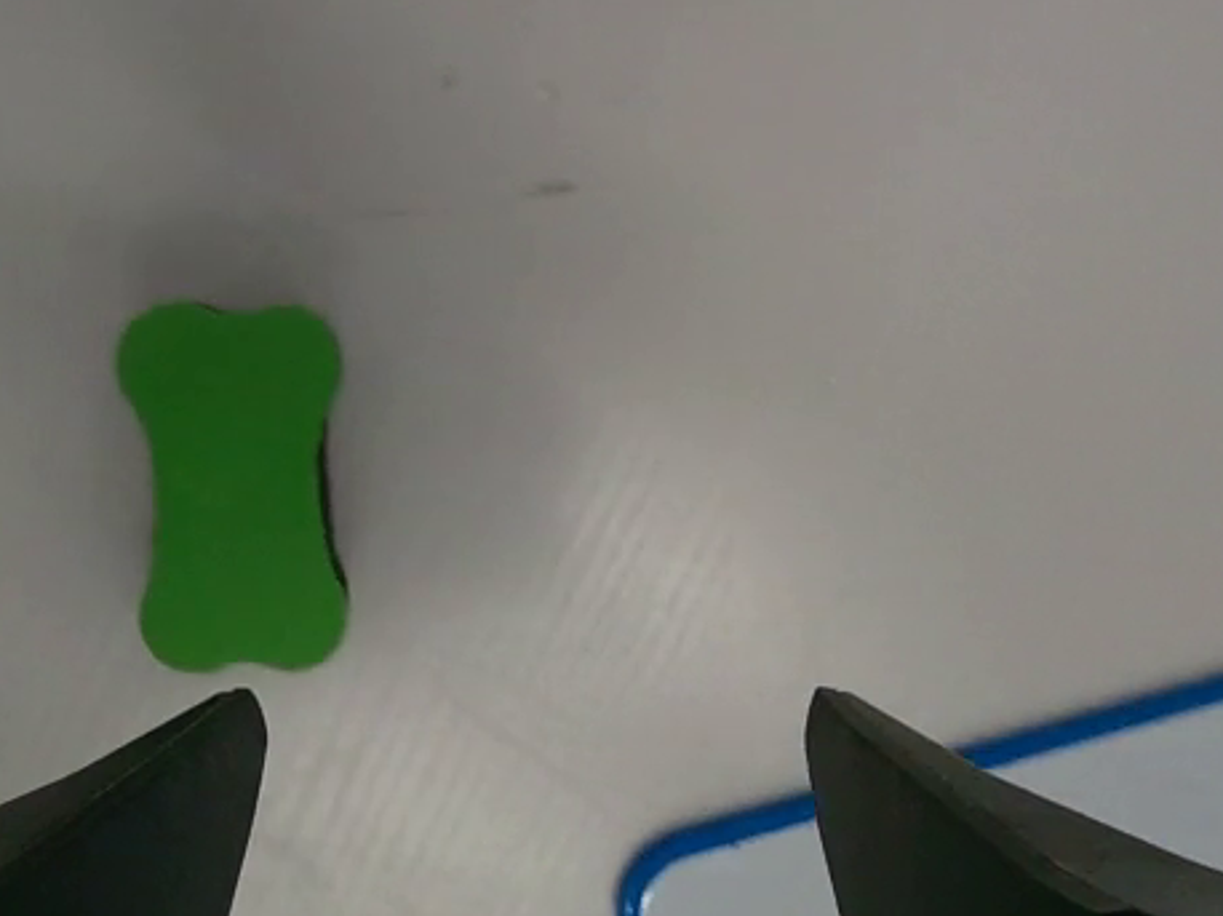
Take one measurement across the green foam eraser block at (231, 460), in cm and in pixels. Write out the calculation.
Actual size ≈ 6.6 cm
Opposite edges: (228, 315), (236, 662)
Size in pixels = √((236 − 228)² + (662 − 315)²) = 347 px
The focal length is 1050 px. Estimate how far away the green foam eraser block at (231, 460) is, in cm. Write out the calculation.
Distance = focal length × actual size / size in pixels = 1050 × 6.6 / 347 = 20.0 cm
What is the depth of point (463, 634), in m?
0.227
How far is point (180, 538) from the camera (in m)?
0.199
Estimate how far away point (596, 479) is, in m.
0.221
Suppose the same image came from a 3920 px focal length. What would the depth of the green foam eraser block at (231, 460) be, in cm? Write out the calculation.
Distance = focal length × actual size / size in pixels = 3920 × 6.6 / 347 = 74.6 cm
